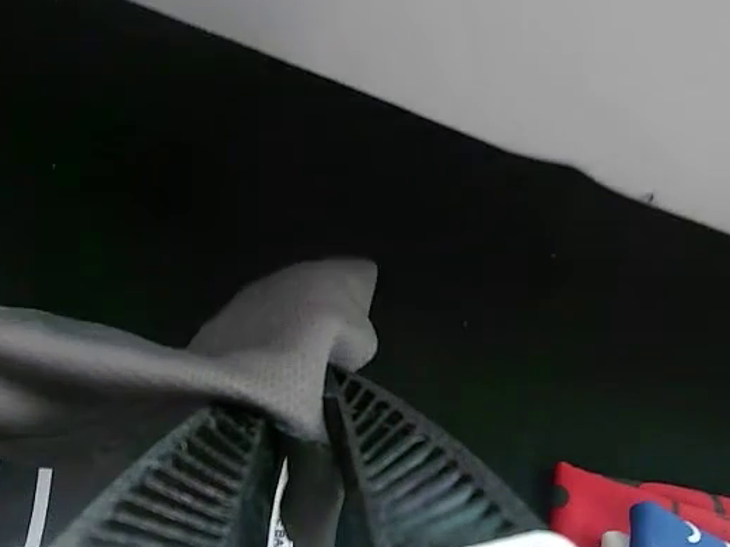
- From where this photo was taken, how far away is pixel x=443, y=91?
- 0.342 m
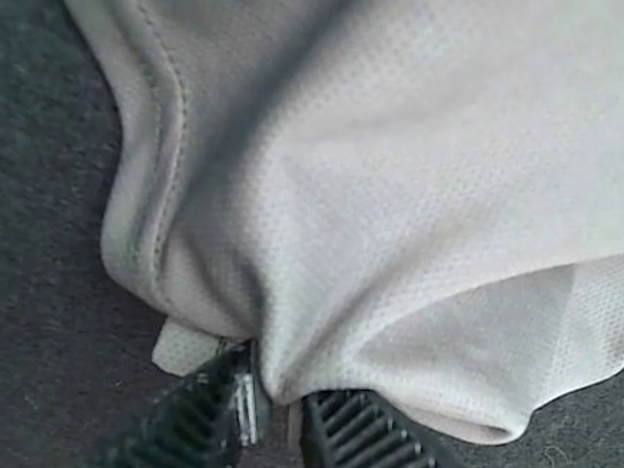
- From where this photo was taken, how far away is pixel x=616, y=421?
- 0.232 m
